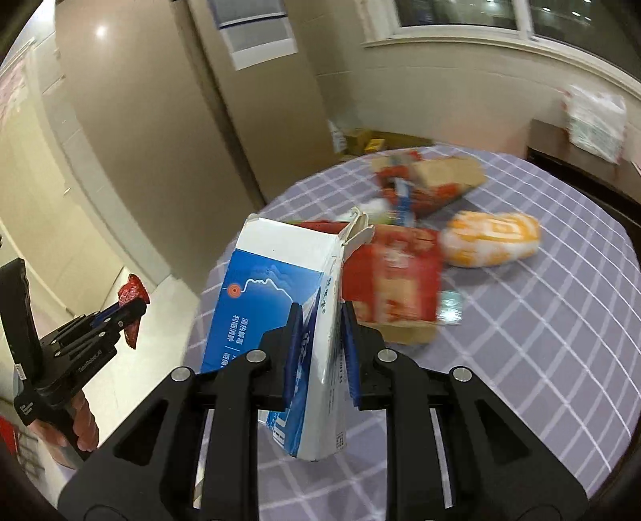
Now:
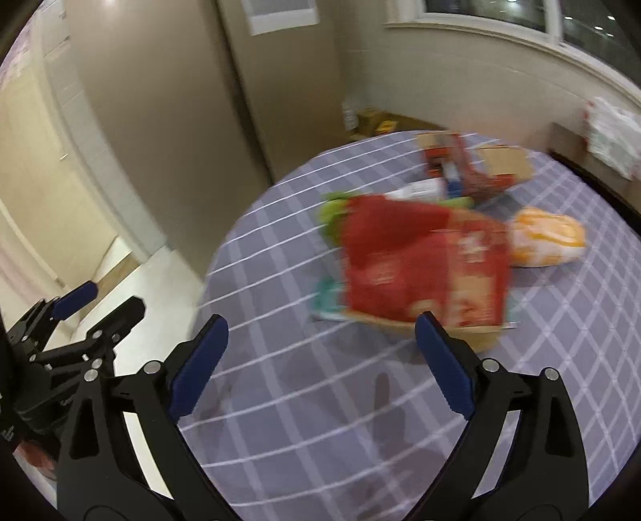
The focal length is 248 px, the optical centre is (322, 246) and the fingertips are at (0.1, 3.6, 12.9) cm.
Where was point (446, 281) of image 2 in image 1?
[373, 284]
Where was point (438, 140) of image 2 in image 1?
[392, 161]
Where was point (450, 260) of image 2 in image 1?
[375, 266]
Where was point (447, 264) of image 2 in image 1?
[373, 270]
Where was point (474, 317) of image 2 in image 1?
[399, 313]
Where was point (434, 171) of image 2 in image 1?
[388, 189]
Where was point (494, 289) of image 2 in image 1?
[419, 289]
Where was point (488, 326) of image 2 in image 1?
[412, 321]
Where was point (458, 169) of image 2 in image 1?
[407, 185]
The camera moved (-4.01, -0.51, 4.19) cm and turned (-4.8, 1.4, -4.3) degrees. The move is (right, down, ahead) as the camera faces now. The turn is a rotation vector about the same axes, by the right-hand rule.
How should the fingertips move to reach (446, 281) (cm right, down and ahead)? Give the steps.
Match in image 1: (373, 284)
Lens distortion: too large to triangulate
Estimated depth ≈ 12.1 cm
Right of the camera ≈ 6.8 cm
Down from the camera ≈ 1.9 cm
Offset = (right, down, depth) - fingertips = (6.8, 1.9, 12.1) - (0.1, 3.6, 12.9) = (6.7, -1.7, -0.8) cm
Would the fingertips close on that exact spot? no
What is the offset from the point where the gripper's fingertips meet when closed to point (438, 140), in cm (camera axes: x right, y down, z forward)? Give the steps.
Match in image 1: (392, 161)
Lens distortion: too large to triangulate
Estimated depth ≈ 23.6 cm
Right of the camera ≈ 13.0 cm
Down from the camera ≈ -11.8 cm
Offset = (right, down, depth) - fingertips = (13.0, -11.8, 23.6) - (0.1, 3.6, 12.9) = (12.9, -15.4, 10.7) cm
Would the fingertips close on that exact spot? no
